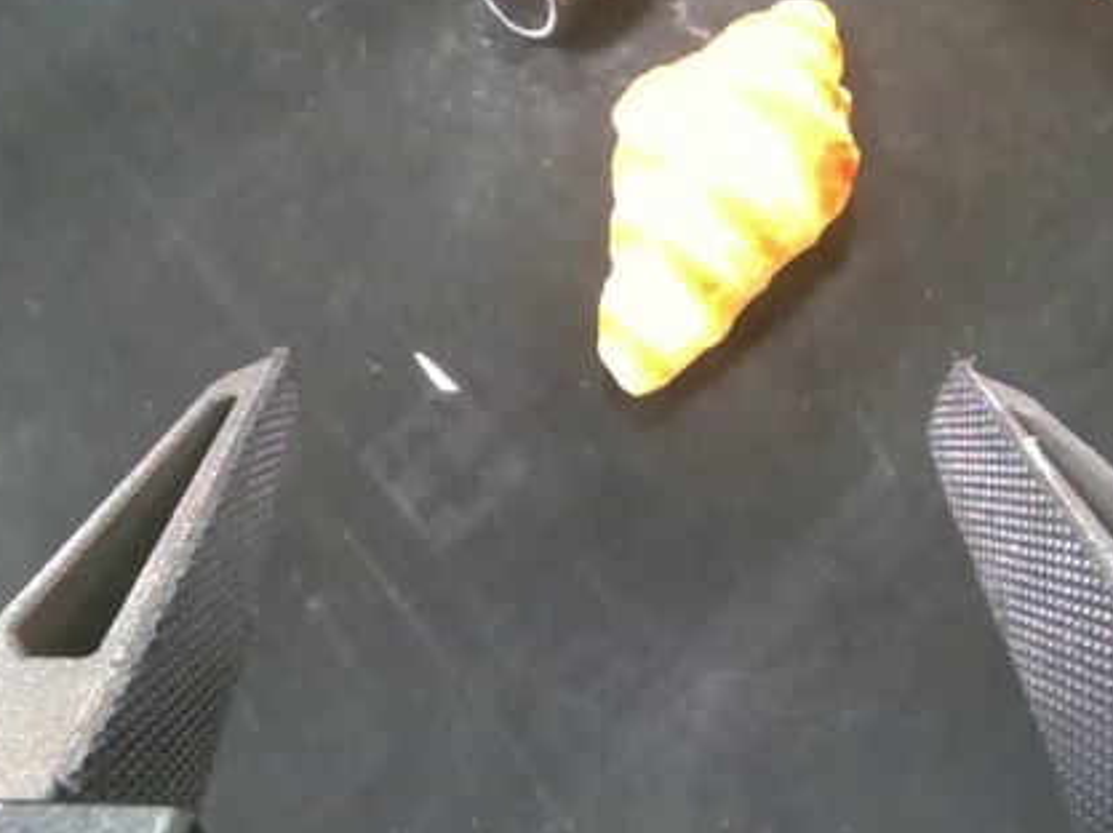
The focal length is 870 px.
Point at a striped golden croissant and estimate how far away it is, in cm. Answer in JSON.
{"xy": [737, 156], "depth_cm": 27.6}
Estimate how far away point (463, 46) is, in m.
0.361
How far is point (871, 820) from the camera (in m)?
0.258
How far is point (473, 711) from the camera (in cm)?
29.2
